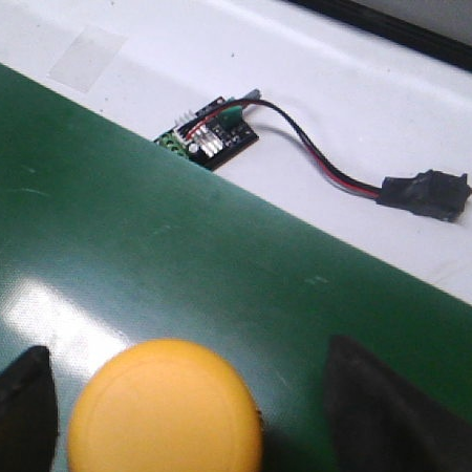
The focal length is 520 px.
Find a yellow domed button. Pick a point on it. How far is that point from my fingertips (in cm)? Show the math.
Where the fingertips would meet: at (198, 381), depth ≈ 11.7 cm
Yellow domed button: at (164, 430), depth ≈ 10.0 cm
Forward = object depth - fingertip depth = 10.0 - 11.7 = -1.7 cm
Right of the fingertips ≈ -0.7 cm
Down from the fingertips ≈ 0.5 cm
Distance = √(forward² + right² + down²) = √((-1.7)² + (-0.7)² + 0.5²) = 1.9 cm
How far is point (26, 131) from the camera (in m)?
0.219
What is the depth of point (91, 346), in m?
0.182
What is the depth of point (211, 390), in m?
0.103
